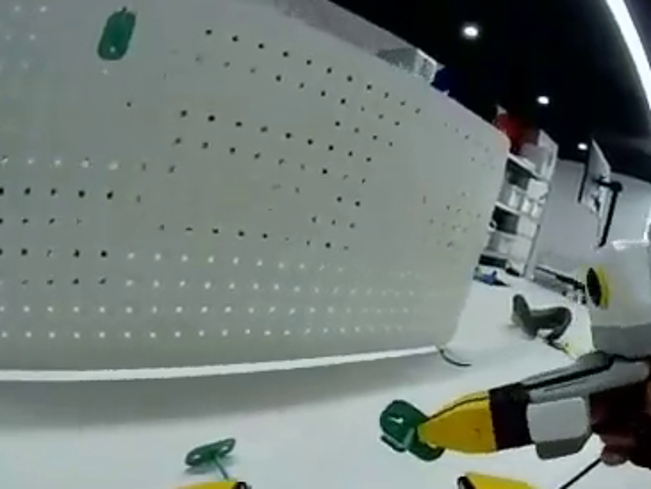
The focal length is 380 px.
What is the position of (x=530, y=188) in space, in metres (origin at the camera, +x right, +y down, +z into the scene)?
(2.637, -0.819, 4.373)

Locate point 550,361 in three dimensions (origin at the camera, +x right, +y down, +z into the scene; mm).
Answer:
(471, 229, 659)

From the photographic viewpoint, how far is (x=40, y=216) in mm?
251

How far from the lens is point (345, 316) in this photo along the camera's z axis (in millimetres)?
458

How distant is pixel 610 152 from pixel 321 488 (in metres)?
6.072

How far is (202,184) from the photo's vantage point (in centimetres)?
32.6

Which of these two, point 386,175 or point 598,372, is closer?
point 598,372

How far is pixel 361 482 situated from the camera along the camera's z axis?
0.854 ft

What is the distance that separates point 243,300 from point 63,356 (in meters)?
0.196

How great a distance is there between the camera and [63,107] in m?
0.240

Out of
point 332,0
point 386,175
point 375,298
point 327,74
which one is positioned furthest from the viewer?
point 332,0

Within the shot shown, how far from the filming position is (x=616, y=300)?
0.152 metres

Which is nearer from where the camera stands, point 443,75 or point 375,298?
point 375,298

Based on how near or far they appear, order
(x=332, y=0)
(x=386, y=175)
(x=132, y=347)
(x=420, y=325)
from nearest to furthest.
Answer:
1. (x=132, y=347)
2. (x=386, y=175)
3. (x=420, y=325)
4. (x=332, y=0)

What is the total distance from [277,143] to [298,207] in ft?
0.232

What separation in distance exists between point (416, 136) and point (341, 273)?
0.191m

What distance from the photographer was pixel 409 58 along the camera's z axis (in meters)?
2.740

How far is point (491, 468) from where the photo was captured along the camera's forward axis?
0.984 feet

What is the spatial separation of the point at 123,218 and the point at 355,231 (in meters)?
0.250

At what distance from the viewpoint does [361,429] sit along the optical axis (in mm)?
338

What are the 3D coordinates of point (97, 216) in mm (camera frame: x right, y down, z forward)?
(-195, -31, 281)

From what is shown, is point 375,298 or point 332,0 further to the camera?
point 332,0

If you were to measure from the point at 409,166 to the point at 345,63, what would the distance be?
151 mm
